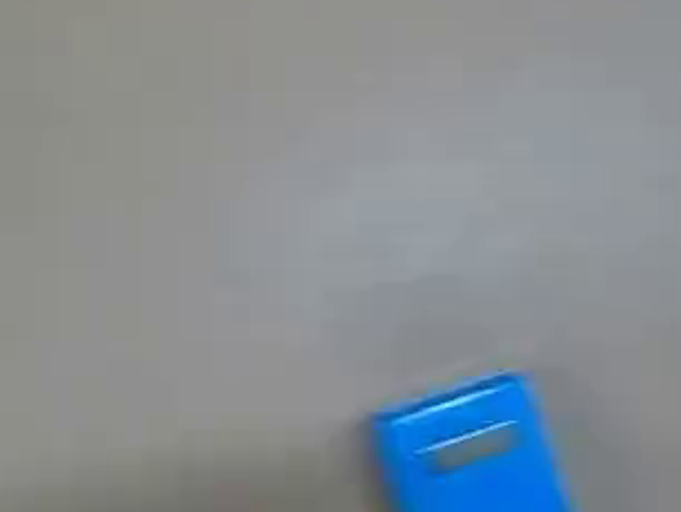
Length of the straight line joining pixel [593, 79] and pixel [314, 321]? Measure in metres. 0.141
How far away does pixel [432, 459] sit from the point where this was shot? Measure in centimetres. 28.5
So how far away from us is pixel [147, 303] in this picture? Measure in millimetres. 320
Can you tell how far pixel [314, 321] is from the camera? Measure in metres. 0.319
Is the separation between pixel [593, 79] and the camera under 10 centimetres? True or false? false
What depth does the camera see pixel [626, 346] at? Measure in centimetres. 31.9
